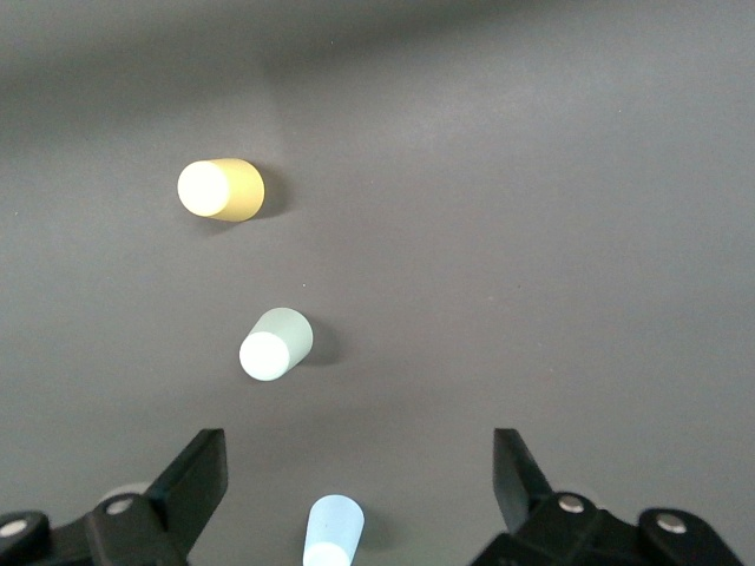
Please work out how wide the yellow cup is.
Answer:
About 64 mm.
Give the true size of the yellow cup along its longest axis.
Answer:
It's about 100 mm long.
